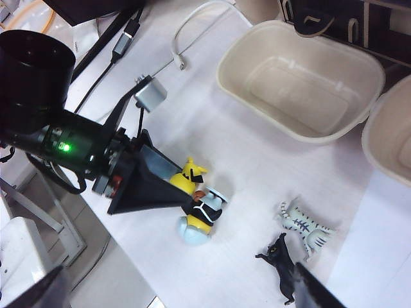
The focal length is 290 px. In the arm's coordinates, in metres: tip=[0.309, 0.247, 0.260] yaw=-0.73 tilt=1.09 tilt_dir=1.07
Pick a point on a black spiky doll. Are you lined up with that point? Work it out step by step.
Black spiky doll: at (283, 263)
Spot straight below the gripper: (296, 296)
Offset right in the image: about -0.006 m
Offset up in the image: about 0.028 m
Image right, in the arm's axes = (cos(yaw), sin(yaw)) = (cos(-0.73), sin(-0.73)) = (0.745, -0.667)
Image up, in the arm's axes = (-sin(yaw), cos(yaw)) = (0.667, 0.745)
Move = offset right * image right + offset up * image up = -0.006 * (0.745, -0.667) + 0.028 * (0.667, 0.745) = (0.014, 0.025) m
Goal = tip + move = (0.309, 0.247) + (0.014, 0.025) = (0.323, 0.272) m
Distance to move = sqrt(0.014^2 + 0.025^2) = 0.029 m
Lined up (within 0.02 m)? 0.029 >= 0.02, so no
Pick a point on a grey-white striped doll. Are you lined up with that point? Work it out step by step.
Grey-white striped doll: at (303, 228)
Spot straight below the gripper: (296, 296)
Offset right in the image: about 0.017 m
Offset up in the image: about 0.061 m
Image right, in the arm's axes = (cos(yaw), sin(yaw)) = (cos(-0.73), sin(-0.73)) = (0.745, -0.667)
Image up, in the arm's axes = (-sin(yaw), cos(yaw)) = (0.667, 0.745)
Move = offset right * image right + offset up * image up = 0.017 * (0.745, -0.667) + 0.061 * (0.667, 0.745) = (0.053, 0.034) m
Goal = tip + move = (0.309, 0.247) + (0.053, 0.034) = (0.362, 0.281) m
Distance to move = sqrt(0.053^2 + 0.034^2) = 0.063 m
Lined up (within 0.02 m)? 0.063 >= 0.02, so no
